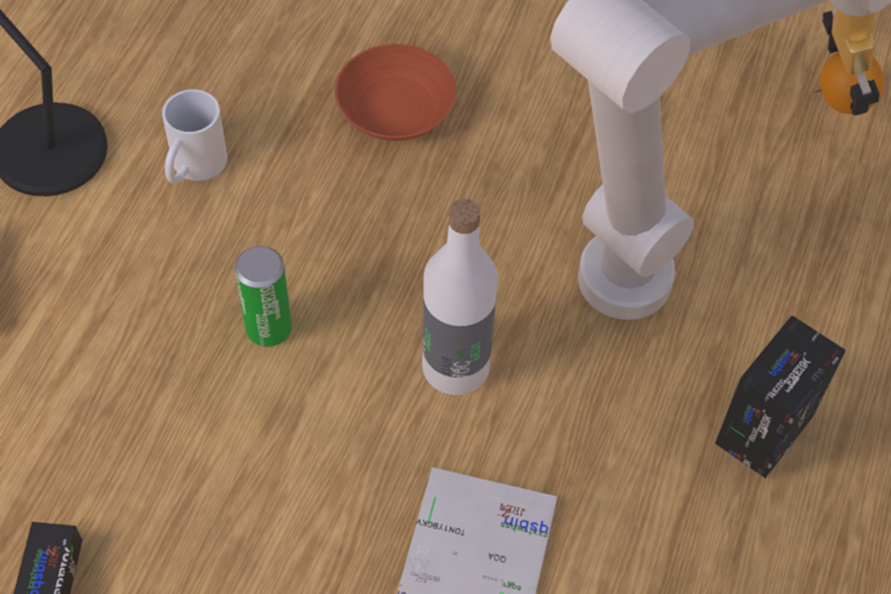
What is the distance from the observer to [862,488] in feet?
5.323

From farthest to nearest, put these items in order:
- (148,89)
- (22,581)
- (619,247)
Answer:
(148,89) > (619,247) > (22,581)

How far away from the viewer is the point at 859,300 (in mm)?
1750

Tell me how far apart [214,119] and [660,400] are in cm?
60.9

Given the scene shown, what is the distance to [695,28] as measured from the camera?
1340 mm

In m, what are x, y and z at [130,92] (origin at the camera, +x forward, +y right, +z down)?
(1.891, -0.398, -0.258)

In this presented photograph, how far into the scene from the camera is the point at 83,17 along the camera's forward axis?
1.956 m

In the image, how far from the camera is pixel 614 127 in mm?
1398

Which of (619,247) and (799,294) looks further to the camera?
(799,294)

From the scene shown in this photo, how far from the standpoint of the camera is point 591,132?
6.146ft

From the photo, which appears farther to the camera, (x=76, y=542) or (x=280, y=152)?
(x=280, y=152)

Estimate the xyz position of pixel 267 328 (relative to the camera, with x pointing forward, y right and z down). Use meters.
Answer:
(1.660, -0.197, 0.034)

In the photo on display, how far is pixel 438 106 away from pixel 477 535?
1.887ft

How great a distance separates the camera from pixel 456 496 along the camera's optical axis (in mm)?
1596

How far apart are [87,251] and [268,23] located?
0.408 meters

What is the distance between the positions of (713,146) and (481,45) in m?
0.328

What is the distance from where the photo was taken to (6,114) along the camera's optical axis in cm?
186.8
